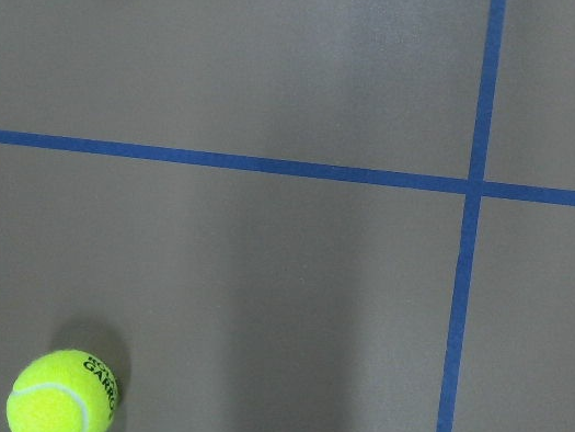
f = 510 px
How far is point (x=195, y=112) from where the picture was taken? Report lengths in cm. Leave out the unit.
37.2
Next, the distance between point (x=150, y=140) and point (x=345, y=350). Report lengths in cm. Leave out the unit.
20.7
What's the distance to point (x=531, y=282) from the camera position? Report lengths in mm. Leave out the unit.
330
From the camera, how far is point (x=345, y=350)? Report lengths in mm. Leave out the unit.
350
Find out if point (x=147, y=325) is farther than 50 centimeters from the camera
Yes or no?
No.
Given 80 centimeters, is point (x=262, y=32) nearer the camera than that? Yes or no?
Yes.
